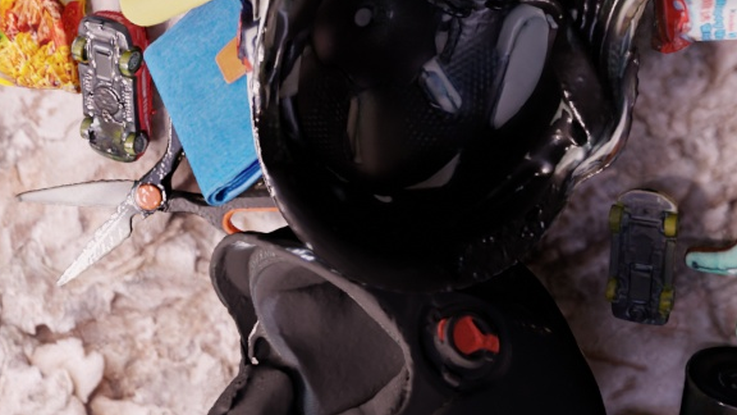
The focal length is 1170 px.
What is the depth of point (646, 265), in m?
0.72
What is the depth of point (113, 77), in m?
0.84
